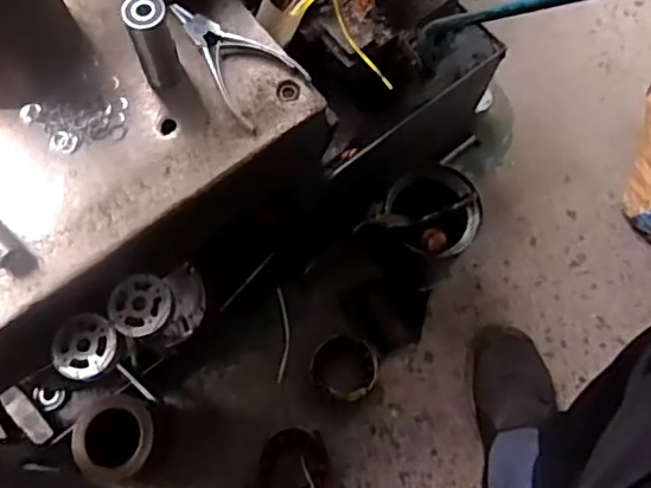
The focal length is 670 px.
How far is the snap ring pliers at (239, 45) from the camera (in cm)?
57.0
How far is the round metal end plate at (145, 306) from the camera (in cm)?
55.5
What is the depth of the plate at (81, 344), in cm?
53.8
